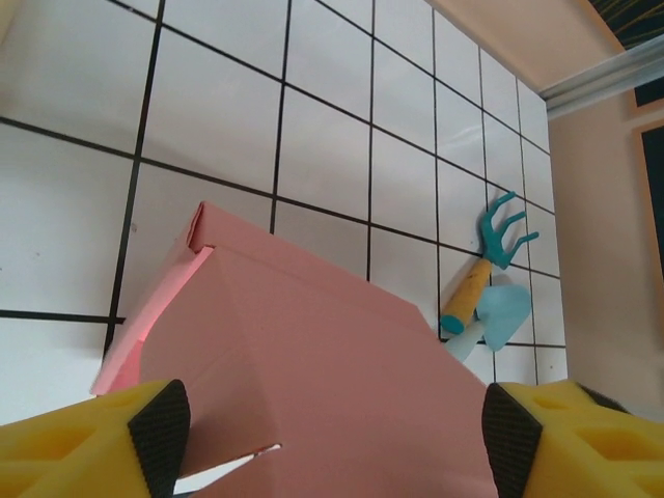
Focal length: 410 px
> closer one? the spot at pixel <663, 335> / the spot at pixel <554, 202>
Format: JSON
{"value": "spot at pixel <663, 335>"}
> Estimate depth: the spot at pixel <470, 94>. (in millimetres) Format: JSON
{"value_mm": 524}
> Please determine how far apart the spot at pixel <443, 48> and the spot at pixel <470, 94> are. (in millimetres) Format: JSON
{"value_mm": 68}
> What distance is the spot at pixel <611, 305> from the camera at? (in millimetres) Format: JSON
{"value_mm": 607}
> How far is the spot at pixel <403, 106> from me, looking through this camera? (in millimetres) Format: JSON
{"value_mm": 431}
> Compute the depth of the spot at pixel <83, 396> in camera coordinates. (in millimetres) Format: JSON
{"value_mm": 219}
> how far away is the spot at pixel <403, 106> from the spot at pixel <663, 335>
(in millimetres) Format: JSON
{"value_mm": 482}
